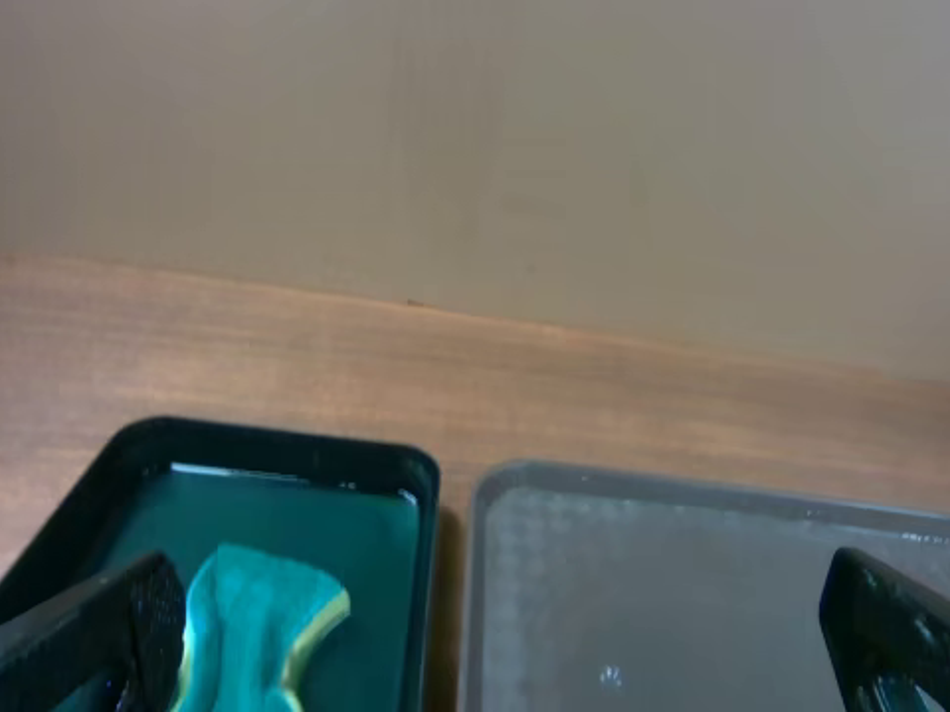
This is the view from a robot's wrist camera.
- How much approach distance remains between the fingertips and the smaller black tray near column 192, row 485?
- 24.2 cm
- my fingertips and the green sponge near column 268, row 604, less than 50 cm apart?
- yes
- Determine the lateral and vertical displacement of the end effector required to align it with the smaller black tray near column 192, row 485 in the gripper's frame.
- left by 18.8 cm / down by 16.7 cm
